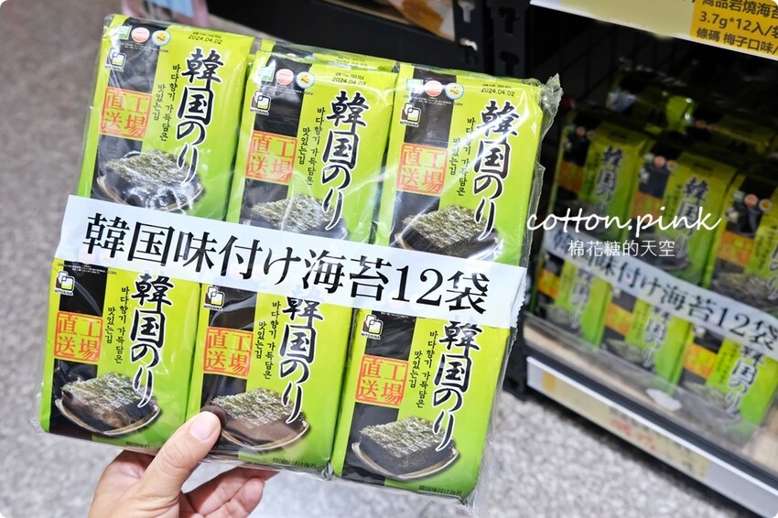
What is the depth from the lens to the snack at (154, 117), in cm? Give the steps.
Opposite edges: (179, 25), (149, 209)
Physical size parallel to the image plane ≈ 10.5 cm
Size in pixels = sqrt((179 - 149)^2 + (209 - 25)^2) = 186 px
Focal length ≈ 670 px
Depth = focal length * physical size / size in pixels = 670 * 10.5 / 186 = 37.8 cm
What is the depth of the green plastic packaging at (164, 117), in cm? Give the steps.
Opposite edges: (176, 24), (147, 208)
Physical size parallel to the image plane ≈ 10.5 cm
Size in pixels = sqrt((176 - 147)^2 + (208 - 24)^2) = 186 px
Depth = focal length * physical size / size in pixels = 670 * 10.5 / 186 = 37.8 cm
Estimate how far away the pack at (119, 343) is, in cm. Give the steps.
Opposite edges: (127, 271), (106, 443)
Physical size parallel to the image plane ≈ 9.9 cm
Size in pixels = sqrt((127 - 106)^2 + (443 - 271)^2) = 173 px
Depth = focal length * physical size / size in pixels = 670 * 9.9 / 173 = 38.3 cm
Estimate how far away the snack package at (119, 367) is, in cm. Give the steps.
Opposite edges: (125, 270), (103, 443)
Physical size parallel to the image plane ≈ 9.9 cm
Size in pixels = sqrt((125 - 103)^2 + (443 - 270)^2) = 174 px
Depth = focal length * physical size / size in pixels = 670 * 9.9 / 174 = 38.1 cm
